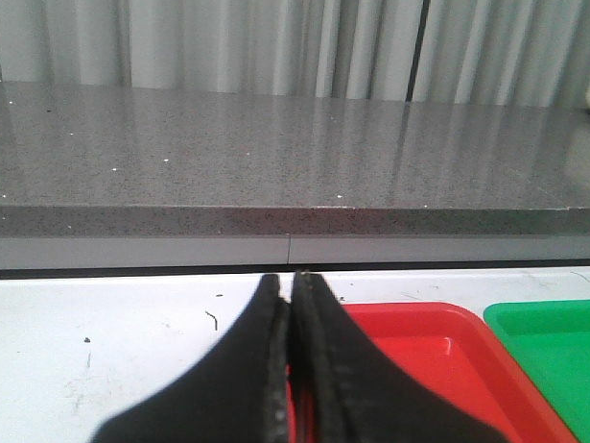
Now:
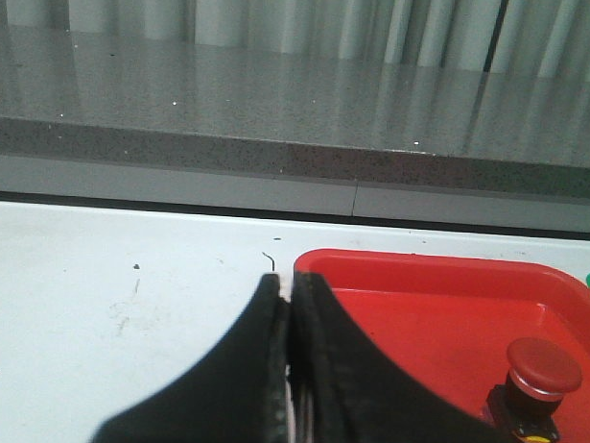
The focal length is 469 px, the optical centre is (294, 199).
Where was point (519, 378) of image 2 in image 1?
hidden
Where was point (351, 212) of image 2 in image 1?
[287, 260]
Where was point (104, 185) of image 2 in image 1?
[49, 258]
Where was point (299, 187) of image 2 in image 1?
[237, 244]
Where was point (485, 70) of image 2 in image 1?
[408, 99]
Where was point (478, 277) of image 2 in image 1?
[394, 320]
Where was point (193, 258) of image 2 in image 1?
[140, 326]
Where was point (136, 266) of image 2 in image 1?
[87, 340]
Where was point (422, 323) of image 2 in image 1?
hidden
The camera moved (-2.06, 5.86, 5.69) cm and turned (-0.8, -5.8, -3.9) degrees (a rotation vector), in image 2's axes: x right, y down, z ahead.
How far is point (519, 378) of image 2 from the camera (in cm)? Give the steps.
Match in image 1: hidden, so can't triangulate
Estimated depth ≈ 25.6 cm
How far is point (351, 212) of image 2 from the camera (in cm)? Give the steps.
Match in image 1: (287, 260)
Lens distortion: small
Without the rotation = (287, 260) rotated by (0.8, 5.8, 3.9) degrees = (331, 255)
Shift in y = 255 - 212 = 43 px
Pixels from centre = 255 - 199 = 56 px
Depth = (focal length · move down - pixels from centre · move ahead) / shift = (469 · 5.86 - 56 · 5.69) / 43 = (2748.34 - 318.64) / 43 = 2429.7 / 43 = 56.5 cm
